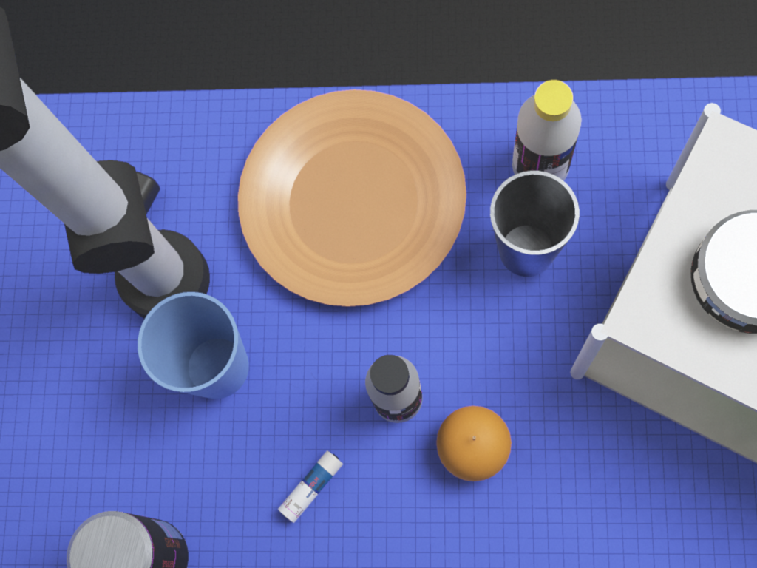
**How distant is the cup at (532, 220) from the battery at (310, 486) in mm?**
Close to 305 mm.

**which is deeper the bottle at (394, 388) or the plate at (352, 197)**
the plate

**What depth does the camera see the cup at (532, 220) at in mm?**
It's roughly 969 mm from the lens.

**Depth estimate for the battery at (310, 486), please. Give it in mm.**
It's roughly 919 mm from the lens.

